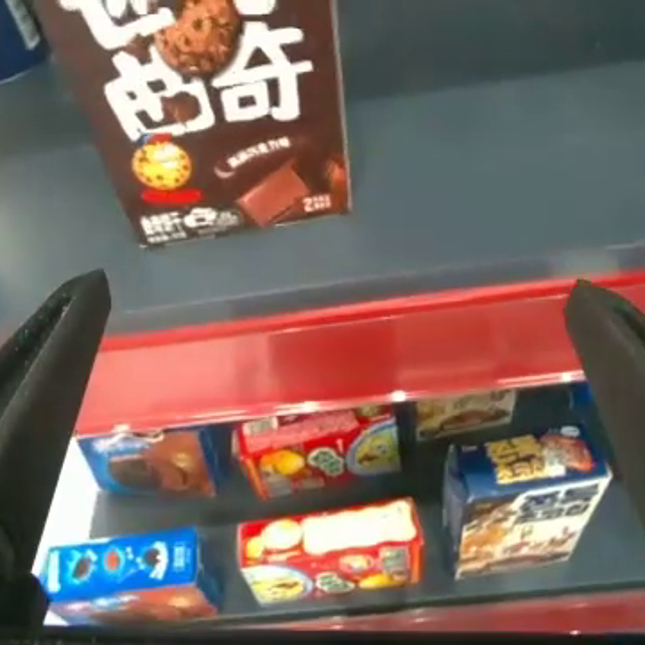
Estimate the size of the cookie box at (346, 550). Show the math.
Physical size ≈ 15.1 cm
Endpoints: (241, 566), (422, 539)
Apparent size = √((422 - 241)² + (566 - 539)²) = 183 px
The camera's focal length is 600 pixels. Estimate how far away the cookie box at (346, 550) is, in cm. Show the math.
Depth = focal length · physical size / apparent size = 600 · 15.1 / 183 = 49.5 cm
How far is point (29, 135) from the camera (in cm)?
34.0
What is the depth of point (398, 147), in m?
0.285
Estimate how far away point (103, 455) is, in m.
0.574
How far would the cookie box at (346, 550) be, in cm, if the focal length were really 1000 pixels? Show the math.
Depth = focal length · physical size / apparent size = 1000 · 15.1 / 183 = 82.5 cm
